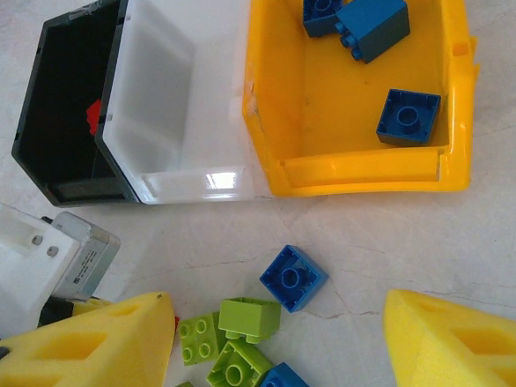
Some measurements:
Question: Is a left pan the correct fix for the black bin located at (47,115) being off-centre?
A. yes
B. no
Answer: A

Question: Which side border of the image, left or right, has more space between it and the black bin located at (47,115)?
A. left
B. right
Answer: B

